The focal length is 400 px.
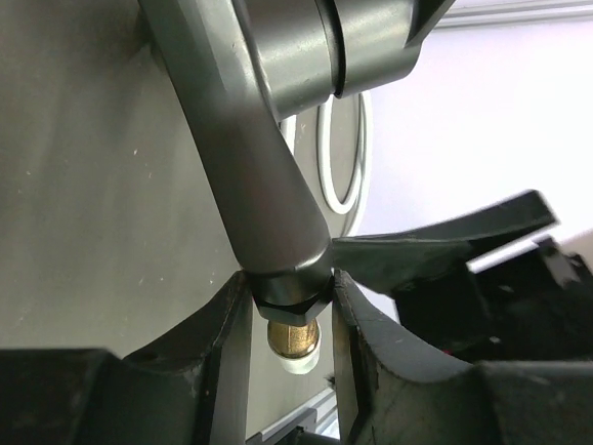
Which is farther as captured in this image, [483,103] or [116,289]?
[483,103]

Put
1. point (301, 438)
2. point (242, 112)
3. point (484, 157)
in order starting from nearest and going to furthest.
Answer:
point (242, 112)
point (301, 438)
point (484, 157)

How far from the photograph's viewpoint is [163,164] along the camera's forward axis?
223 mm

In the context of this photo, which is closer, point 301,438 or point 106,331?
point 106,331

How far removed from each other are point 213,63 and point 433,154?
714 mm

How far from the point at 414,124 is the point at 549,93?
23.8 cm

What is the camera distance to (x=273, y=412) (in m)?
0.417

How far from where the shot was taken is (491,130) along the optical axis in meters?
0.745

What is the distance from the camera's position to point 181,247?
0.245 metres

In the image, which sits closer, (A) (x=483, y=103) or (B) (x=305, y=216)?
(B) (x=305, y=216)

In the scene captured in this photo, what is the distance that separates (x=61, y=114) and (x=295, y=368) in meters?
0.142

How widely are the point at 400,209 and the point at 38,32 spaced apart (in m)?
0.684

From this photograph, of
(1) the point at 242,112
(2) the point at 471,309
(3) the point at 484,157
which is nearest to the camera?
(1) the point at 242,112

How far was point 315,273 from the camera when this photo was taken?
0.131 m

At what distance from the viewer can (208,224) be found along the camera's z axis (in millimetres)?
272

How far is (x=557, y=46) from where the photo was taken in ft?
2.429

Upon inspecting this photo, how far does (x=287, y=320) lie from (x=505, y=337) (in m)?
0.125

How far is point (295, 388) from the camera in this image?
1.575ft

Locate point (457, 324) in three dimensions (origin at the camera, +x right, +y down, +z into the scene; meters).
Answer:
(0.087, 0.055, 0.216)

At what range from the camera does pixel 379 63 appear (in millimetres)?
160

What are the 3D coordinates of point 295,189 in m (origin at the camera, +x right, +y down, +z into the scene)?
(0.000, -0.011, 0.130)

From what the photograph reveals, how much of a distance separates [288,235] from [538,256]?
15.4 centimetres

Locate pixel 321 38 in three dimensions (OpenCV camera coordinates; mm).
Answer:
(9, -66, 145)
